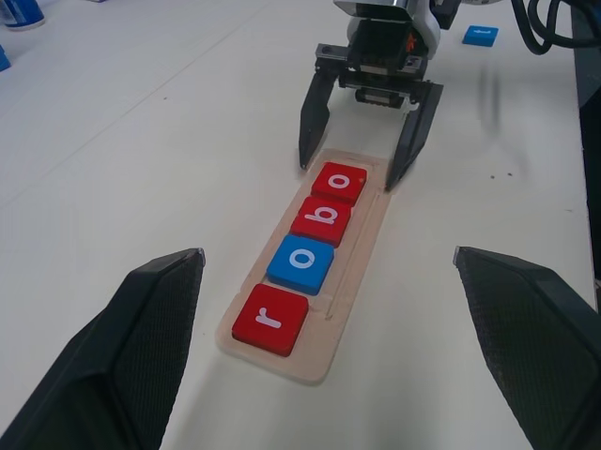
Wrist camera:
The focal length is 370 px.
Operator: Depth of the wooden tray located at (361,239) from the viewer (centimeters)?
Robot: Roughly 22.2cm
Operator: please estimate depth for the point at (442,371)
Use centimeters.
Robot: Roughly 17.0cm
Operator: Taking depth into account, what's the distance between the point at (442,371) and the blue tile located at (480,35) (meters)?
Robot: Roughly 0.373m
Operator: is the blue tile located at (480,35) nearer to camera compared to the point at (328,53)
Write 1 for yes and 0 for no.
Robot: 0
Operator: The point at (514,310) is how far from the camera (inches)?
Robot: Roughly 3.1in
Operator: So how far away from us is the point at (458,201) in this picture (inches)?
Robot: Roughly 9.5in
